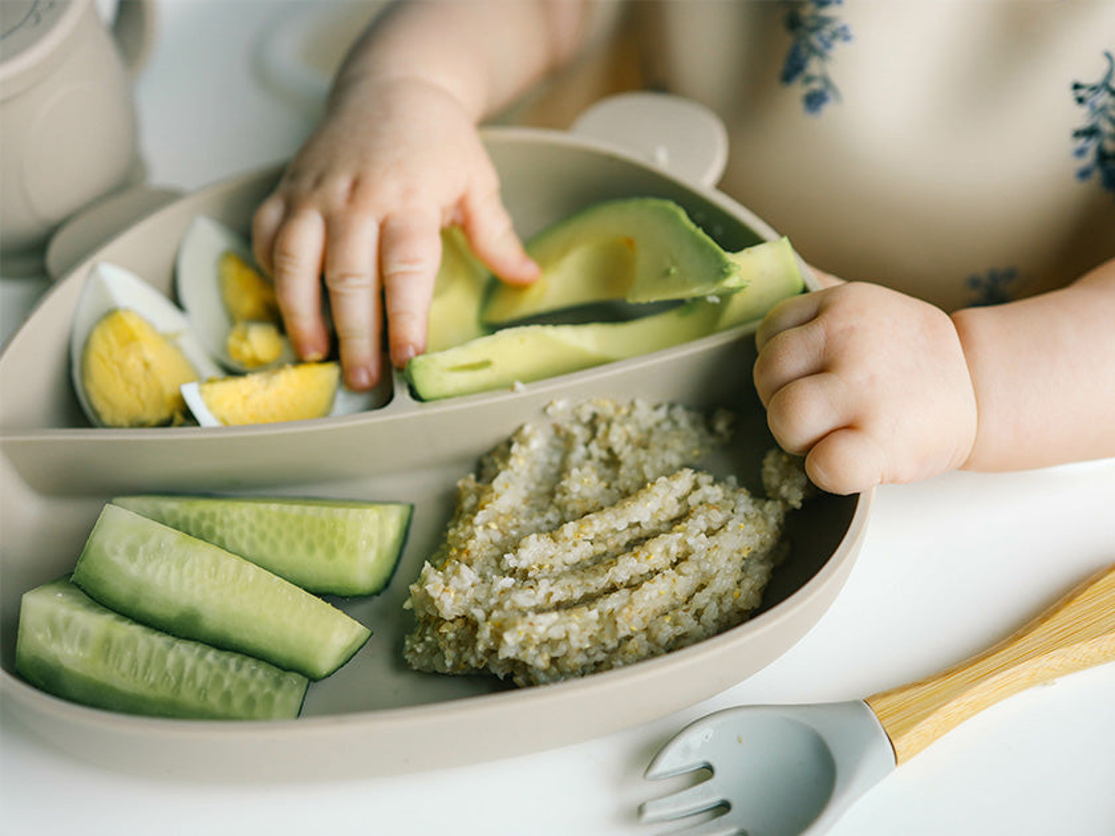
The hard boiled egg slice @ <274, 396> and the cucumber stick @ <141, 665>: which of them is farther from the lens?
Of the hard boiled egg slice @ <274, 396> and the cucumber stick @ <141, 665>, the one with the larger depth is the hard boiled egg slice.
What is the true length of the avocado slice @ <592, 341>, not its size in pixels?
The object referred to as the avocado slice @ <592, 341> is roughly 9.1 centimeters long.
